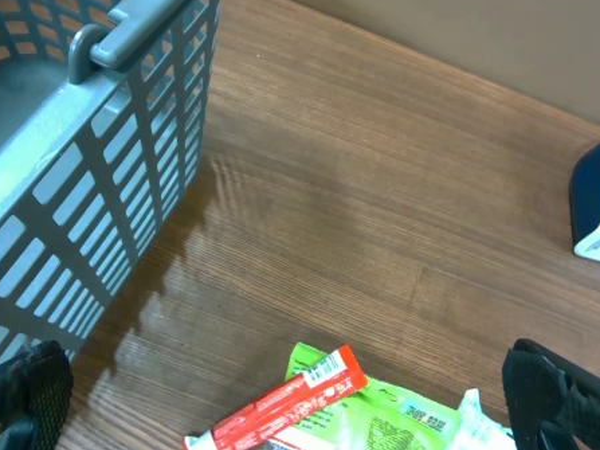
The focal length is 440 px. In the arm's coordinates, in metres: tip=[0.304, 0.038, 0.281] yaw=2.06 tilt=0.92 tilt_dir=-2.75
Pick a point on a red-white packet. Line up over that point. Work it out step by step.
Red-white packet: at (332, 379)
Where the gripper would land: (242, 408)
Offset right in the picture ≈ 0.068 m
Offset up in the picture ≈ 0.021 m
Picture right, in the arm's axes = (cos(yaw), sin(yaw)) = (cos(2.06), sin(2.06)) = (-0.470, 0.883)
Picture up, in the arm's axes = (-sin(yaw), cos(yaw)) = (-0.883, -0.470)
Move = offset right · picture right + offset up · picture up = 0.068 · (-0.470, 0.883) + 0.021 · (-0.883, -0.470) = (-0.051, 0.050) m
New position = tip + move = (0.304, 0.038) + (-0.051, 0.050) = (0.253, 0.088) m
Distance to move = √((-0.051)² + 0.050²) = 0.071 m
Lined up to begin with (within 0.02 m)? 0.071 ≥ 0.02, so no
